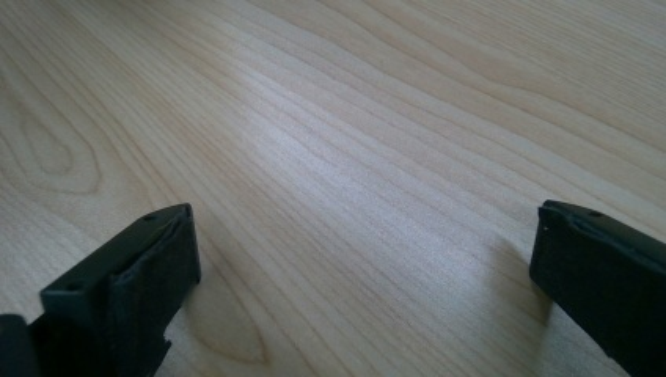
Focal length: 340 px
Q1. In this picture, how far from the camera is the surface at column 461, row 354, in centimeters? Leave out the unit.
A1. 8.6

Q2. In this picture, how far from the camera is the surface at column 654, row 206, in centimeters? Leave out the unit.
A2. 10.5

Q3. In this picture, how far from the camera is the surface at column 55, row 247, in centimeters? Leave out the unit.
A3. 9.8

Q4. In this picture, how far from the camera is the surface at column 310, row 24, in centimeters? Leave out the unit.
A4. 14.2

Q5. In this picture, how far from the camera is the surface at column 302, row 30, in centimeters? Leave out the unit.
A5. 14.0

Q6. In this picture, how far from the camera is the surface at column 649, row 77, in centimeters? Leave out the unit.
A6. 12.9

